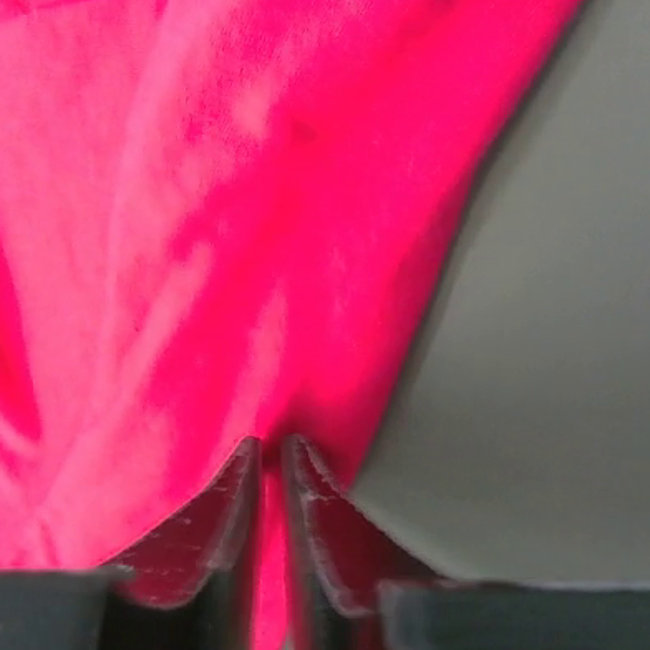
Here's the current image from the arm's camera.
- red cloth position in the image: x=173, y=204
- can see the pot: No
